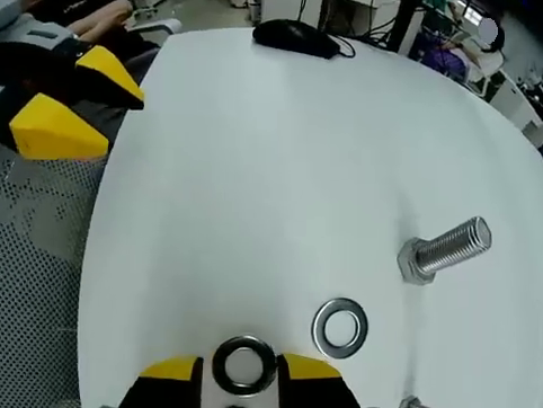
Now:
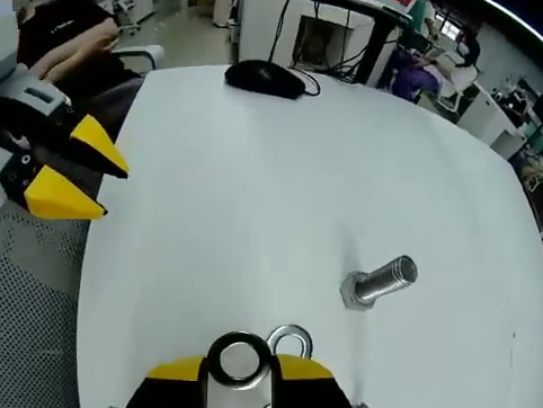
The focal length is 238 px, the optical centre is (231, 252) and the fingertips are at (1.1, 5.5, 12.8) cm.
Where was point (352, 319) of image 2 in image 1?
[409, 293]
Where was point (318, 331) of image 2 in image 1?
[372, 308]
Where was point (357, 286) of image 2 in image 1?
[418, 256]
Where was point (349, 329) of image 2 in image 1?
[406, 305]
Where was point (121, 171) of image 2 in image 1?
[135, 100]
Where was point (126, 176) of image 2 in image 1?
[142, 107]
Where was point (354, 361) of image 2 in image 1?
[409, 342]
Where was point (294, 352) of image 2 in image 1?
[346, 332]
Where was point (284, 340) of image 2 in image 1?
[336, 317]
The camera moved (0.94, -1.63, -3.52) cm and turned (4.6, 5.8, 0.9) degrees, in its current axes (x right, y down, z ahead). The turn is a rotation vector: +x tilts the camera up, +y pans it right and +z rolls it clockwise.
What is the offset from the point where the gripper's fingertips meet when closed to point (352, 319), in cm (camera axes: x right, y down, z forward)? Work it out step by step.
Match in image 1: (409, 293)
Lens distortion: too large to triangulate
Depth by eye ≈ 17.1 cm
Right of the camera ≈ 9.9 cm
Down from the camera ≈ 5.5 cm
From the fingertips = (right, down, depth) - fingertips = (9.9, 5.5, 17.1) - (1.1, 5.5, 12.8) = (8.8, 0.0, 4.3) cm
Would the fingertips close on that exact spot? no
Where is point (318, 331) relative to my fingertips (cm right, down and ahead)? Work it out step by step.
Match in image 1: (372, 308)
Lens distortion: too large to triangulate
Depth by eye ≈ 16.7 cm
Right of the camera ≈ 6.7 cm
Down from the camera ≈ 6.1 cm
From the fingertips = (right, down, depth) - fingertips = (6.7, 6.1, 16.7) - (1.1, 5.5, 12.8) = (5.6, 0.6, 3.9) cm
Would the fingertips close on that exact spot? no
